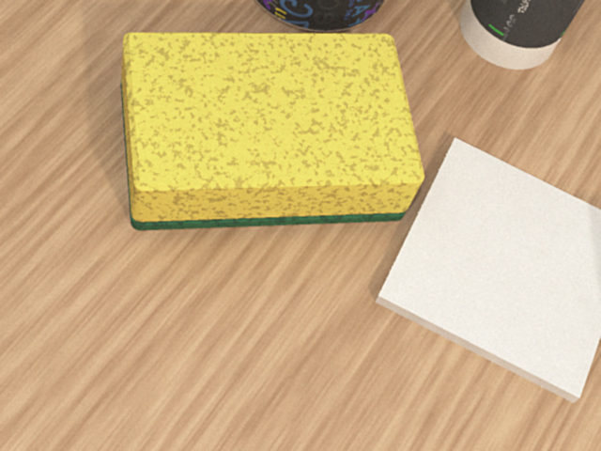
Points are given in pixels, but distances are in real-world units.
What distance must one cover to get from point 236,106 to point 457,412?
138 mm

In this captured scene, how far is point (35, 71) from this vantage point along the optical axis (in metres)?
0.417

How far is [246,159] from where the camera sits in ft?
1.236

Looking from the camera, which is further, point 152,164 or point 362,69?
point 362,69

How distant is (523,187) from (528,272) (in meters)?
0.039

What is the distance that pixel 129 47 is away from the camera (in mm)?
391

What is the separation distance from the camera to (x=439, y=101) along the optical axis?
44.7 centimetres

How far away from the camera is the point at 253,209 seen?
0.388 meters

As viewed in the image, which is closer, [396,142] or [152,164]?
[152,164]

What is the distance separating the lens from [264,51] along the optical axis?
402 mm

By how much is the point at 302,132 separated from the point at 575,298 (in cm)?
12.4

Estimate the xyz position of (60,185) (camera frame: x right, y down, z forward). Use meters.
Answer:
(-0.090, -0.015, 0.395)

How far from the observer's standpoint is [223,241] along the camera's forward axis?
396 mm

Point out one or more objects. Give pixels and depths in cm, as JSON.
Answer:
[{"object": "sponge", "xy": [266, 130], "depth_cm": 38.4}]

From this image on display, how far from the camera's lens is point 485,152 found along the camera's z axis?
1.414 feet

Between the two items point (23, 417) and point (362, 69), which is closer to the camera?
point (23, 417)

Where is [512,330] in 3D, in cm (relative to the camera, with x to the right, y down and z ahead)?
(7.9, 3.9, 39.3)

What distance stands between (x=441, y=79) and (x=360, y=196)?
90 mm
